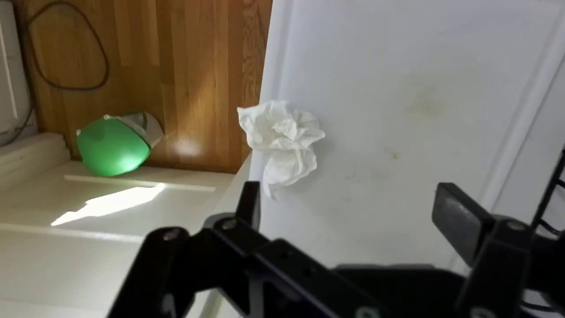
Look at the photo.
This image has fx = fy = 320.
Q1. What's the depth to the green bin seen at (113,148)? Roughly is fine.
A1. 1.25 metres

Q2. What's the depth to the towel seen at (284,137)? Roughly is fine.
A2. 0.37 metres

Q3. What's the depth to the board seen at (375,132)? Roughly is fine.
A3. 0.36 metres

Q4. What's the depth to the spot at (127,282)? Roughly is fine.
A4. 0.09 metres

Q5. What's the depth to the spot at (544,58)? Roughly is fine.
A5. 0.31 metres

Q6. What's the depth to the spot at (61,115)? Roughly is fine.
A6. 1.52 metres

